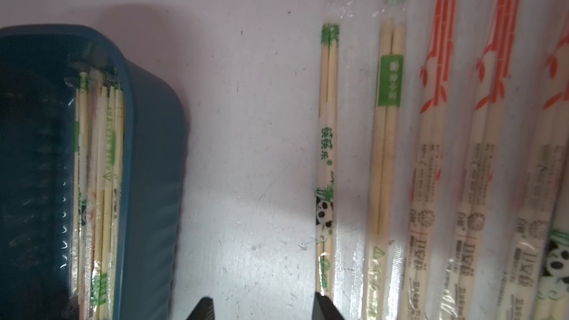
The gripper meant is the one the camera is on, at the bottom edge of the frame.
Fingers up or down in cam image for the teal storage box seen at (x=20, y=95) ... up
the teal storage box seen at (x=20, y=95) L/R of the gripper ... left
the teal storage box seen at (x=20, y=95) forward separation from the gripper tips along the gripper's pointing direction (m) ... 0.142
